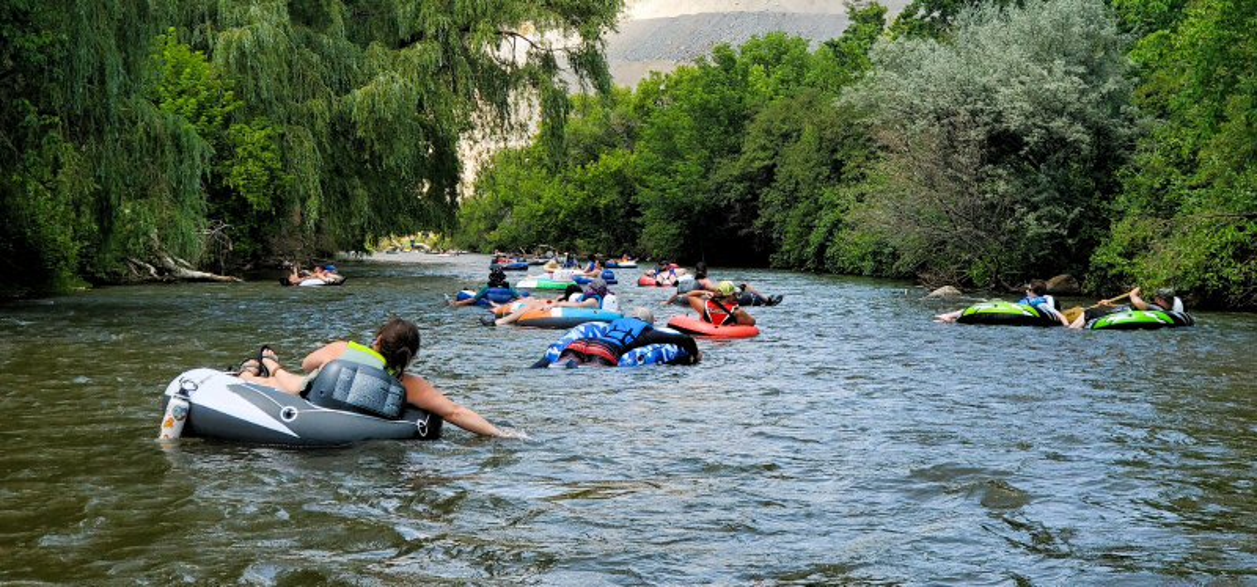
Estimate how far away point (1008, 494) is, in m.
6.336
